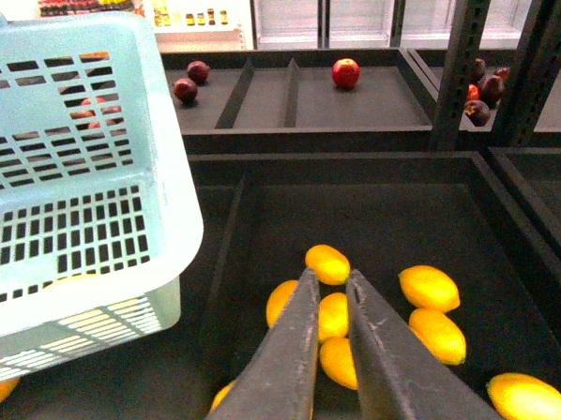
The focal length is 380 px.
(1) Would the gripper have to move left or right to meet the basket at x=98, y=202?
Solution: left
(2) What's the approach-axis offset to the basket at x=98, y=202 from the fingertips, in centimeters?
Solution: Estimated 30.3 centimeters.
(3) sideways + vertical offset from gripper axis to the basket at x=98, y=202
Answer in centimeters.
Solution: Shift 24.8 centimeters to the left and 15.4 centimeters down.
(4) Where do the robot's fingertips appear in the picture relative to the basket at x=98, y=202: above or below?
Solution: In the picture, the robot's fingertips are below the basket at x=98, y=202.
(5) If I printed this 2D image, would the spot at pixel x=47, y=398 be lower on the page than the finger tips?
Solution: Yes.
